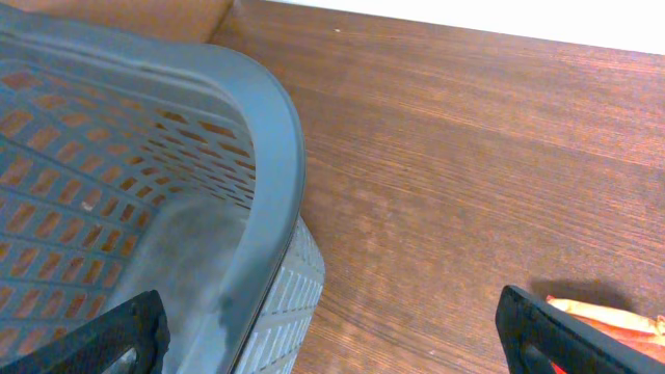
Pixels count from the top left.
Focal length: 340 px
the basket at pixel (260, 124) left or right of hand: left
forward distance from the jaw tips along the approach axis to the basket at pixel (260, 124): 50 millimeters
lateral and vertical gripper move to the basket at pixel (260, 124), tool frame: left: 26 millimeters, up: 39 millimeters
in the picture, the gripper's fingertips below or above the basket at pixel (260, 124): below
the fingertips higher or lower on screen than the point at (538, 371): higher
